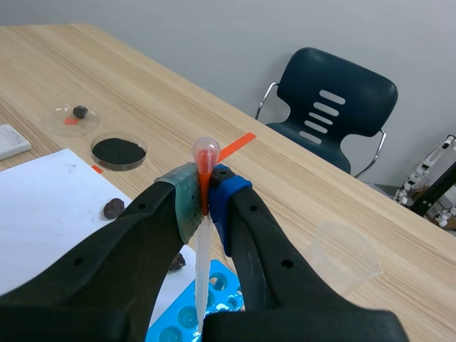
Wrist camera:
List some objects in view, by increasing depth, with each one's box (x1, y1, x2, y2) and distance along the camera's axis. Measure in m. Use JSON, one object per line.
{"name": "blue silicone mold", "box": [145, 260, 244, 342], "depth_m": 0.233}
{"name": "dark rock", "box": [169, 252, 186, 271], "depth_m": 0.338}
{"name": "clear plastic container", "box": [304, 223, 383, 296], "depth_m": 0.350}
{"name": "white paper sheet", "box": [0, 149, 195, 324], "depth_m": 0.365}
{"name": "dark rock", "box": [103, 198, 125, 219], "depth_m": 0.370}
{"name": "white eraser", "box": [0, 125, 31, 160], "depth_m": 0.404}
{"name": "black powder", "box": [92, 138, 146, 165], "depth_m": 0.470}
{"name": "petri dish", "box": [90, 132, 147, 171], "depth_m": 0.470}
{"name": "petri dish", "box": [42, 105, 101, 137], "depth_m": 0.493}
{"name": "dark rock", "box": [73, 105, 88, 119], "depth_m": 0.508}
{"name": "dark blue chair", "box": [256, 48, 398, 177], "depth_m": 1.160}

